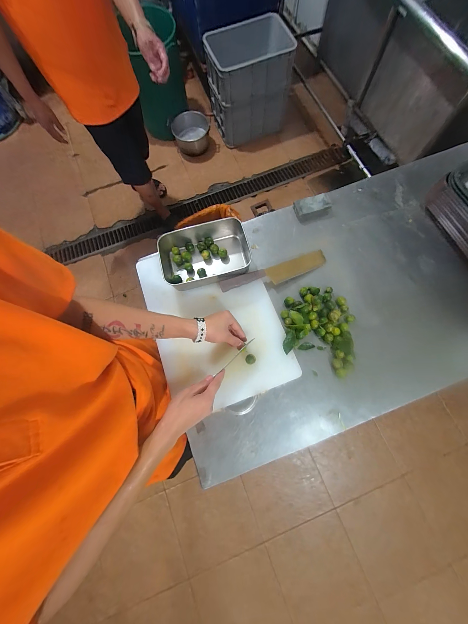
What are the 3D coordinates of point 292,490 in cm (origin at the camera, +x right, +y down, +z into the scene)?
(31.9, 97.0, 113.4)

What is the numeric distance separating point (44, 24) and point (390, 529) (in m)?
2.480

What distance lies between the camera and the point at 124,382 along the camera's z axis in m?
0.384

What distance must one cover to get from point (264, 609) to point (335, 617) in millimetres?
342

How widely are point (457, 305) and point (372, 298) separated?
0.192 m

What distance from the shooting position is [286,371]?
500 mm

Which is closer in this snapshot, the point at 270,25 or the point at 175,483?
the point at 175,483

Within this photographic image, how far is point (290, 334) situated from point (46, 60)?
1296mm

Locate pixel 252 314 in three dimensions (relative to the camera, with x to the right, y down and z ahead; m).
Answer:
(0.049, 0.008, 0.548)

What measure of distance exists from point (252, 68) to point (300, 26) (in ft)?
3.436

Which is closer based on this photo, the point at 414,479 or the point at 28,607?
the point at 28,607

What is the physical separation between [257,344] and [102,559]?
1.403 m

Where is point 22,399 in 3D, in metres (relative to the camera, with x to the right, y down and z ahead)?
(-0.207, 0.087, 0.215)

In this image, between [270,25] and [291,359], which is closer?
[291,359]

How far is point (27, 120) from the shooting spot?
182.3 cm

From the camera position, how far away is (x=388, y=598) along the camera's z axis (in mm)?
1047

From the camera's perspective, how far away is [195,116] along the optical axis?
5.474 feet

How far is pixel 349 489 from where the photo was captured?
1124 mm

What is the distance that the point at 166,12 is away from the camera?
1342 mm

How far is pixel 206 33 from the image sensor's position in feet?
4.478

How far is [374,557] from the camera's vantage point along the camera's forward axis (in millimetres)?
1005

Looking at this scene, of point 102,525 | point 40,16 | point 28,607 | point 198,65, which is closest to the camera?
point 28,607

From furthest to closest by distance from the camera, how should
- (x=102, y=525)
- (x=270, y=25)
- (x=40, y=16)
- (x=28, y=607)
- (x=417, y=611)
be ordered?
(x=270, y=25) → (x=417, y=611) → (x=40, y=16) → (x=102, y=525) → (x=28, y=607)
